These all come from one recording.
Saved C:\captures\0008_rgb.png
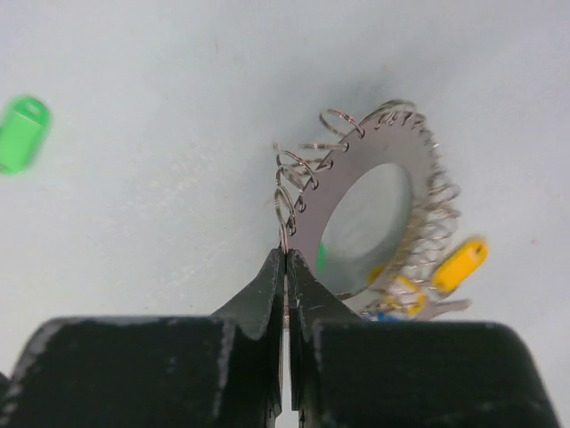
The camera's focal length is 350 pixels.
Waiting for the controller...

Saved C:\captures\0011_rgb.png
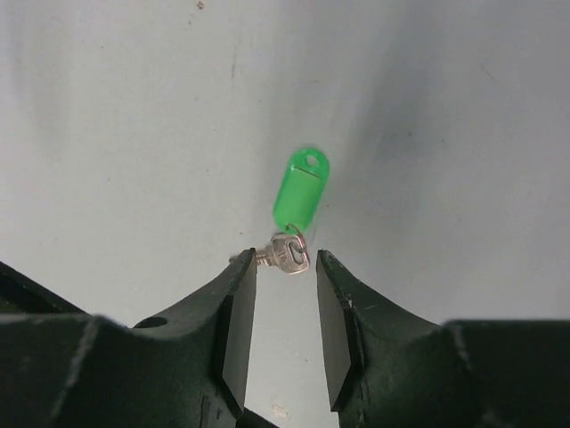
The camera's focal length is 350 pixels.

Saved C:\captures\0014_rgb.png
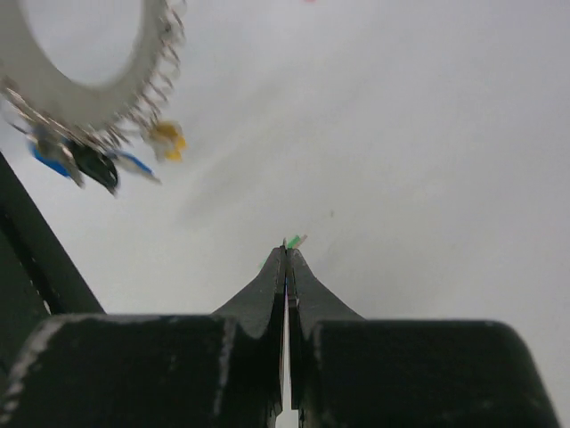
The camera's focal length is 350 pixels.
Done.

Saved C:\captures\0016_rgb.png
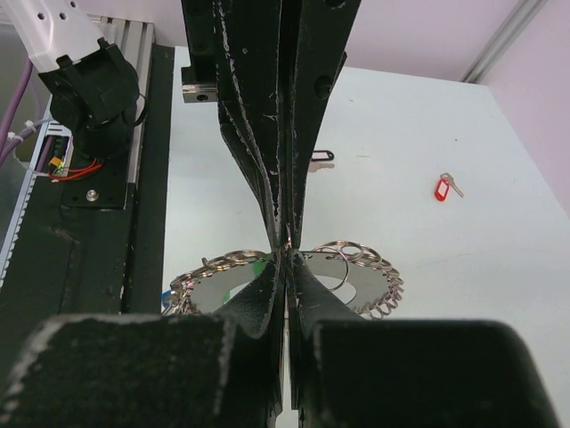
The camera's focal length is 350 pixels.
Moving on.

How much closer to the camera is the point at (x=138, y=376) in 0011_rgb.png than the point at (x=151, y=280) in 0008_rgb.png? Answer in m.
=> 0.204 meters
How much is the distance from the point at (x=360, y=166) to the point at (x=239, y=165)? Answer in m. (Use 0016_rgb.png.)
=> ~0.419 meters
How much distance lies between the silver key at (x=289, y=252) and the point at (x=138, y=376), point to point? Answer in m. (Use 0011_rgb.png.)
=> ~0.162 meters
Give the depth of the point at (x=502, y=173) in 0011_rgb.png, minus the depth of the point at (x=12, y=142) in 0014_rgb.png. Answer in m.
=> -0.270 meters
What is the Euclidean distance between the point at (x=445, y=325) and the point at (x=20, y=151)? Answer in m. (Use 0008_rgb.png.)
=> ~0.264 meters
